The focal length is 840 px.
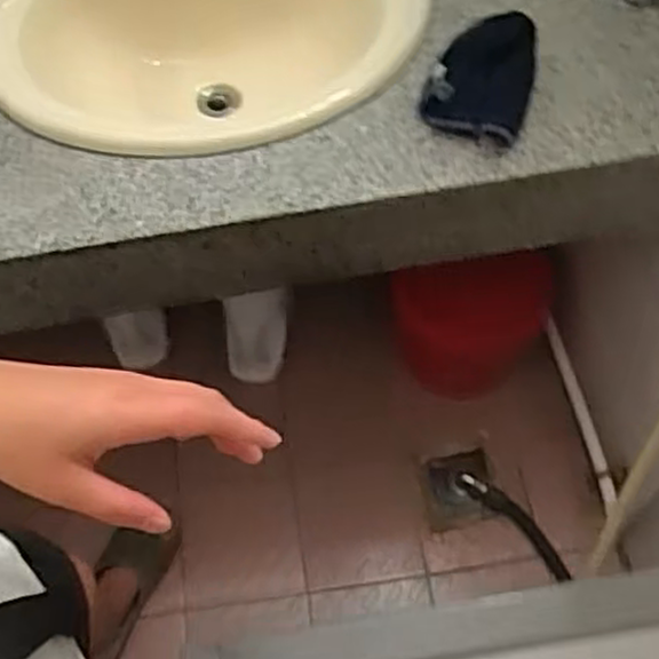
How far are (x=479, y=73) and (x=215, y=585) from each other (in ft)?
3.209

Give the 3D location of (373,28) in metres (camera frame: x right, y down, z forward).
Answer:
(0.056, -0.382, 1.029)

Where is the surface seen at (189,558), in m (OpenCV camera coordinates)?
(-0.241, 0.389, 1.475)

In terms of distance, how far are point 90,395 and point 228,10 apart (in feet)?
2.643

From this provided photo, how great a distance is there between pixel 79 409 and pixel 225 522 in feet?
3.823

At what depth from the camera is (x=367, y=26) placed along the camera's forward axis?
1034 mm

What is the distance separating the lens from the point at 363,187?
838 mm

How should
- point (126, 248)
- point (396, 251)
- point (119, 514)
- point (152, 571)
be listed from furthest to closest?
1. point (152, 571)
2. point (396, 251)
3. point (126, 248)
4. point (119, 514)

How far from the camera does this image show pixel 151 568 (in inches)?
57.82

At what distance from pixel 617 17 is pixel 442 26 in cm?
20.2

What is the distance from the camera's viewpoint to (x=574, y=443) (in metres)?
1.510

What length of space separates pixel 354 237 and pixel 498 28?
0.957ft

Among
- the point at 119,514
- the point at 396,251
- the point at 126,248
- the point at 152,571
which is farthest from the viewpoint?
the point at 152,571

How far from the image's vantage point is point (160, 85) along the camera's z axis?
1.107 metres

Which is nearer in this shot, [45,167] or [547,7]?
[45,167]

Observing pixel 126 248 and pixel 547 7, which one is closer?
pixel 126 248

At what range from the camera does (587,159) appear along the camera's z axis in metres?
0.849

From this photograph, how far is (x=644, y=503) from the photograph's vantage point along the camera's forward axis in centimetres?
111.0

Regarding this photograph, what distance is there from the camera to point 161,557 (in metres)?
1.472

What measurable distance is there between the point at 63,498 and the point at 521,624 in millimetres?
351

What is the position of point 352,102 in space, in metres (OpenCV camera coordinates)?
(0.026, -0.251, 0.904)

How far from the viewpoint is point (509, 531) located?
1.452m

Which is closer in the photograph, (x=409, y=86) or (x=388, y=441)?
(x=409, y=86)
